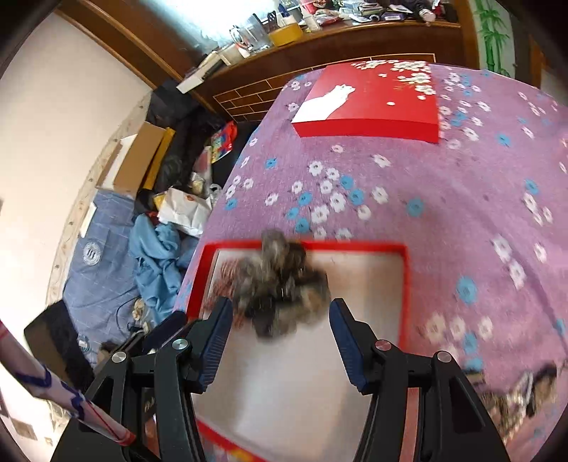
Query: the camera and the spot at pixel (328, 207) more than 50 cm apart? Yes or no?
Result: No.
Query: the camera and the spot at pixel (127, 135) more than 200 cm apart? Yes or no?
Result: No.
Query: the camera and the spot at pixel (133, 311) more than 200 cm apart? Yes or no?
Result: No.
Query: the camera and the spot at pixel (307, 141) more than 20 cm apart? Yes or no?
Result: Yes.
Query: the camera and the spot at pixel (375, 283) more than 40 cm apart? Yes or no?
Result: No.
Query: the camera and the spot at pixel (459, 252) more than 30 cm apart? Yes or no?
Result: No.
